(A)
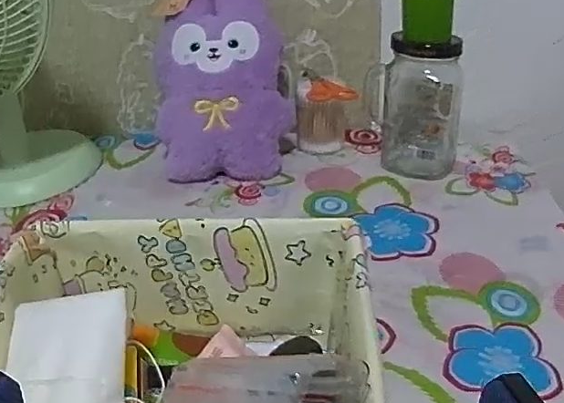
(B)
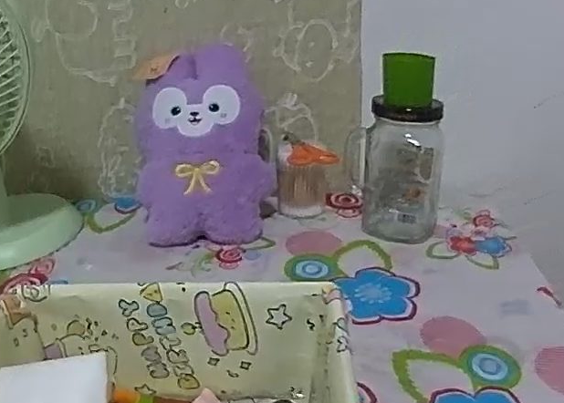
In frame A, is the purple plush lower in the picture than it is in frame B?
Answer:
no
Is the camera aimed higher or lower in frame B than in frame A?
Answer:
higher
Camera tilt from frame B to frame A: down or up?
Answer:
down
